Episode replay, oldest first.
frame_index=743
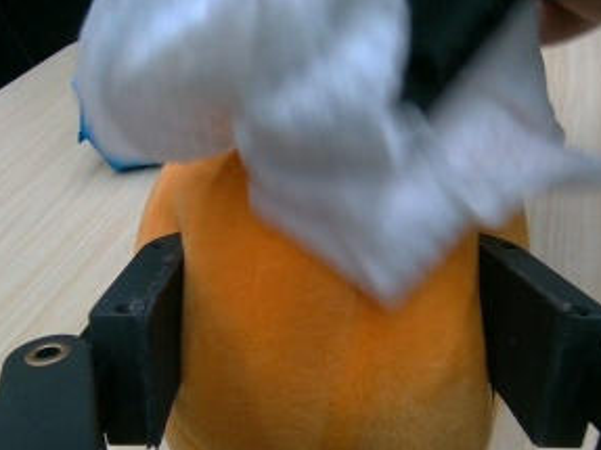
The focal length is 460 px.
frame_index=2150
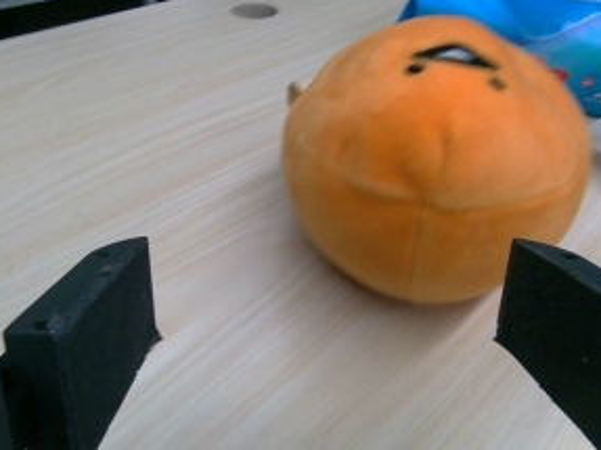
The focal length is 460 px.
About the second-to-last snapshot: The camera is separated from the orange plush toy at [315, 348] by 7.4 cm.
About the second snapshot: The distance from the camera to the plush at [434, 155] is 15.0 cm.
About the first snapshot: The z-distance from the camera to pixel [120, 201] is 29.6 cm.
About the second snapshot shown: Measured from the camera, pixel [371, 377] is 18.1 cm away.
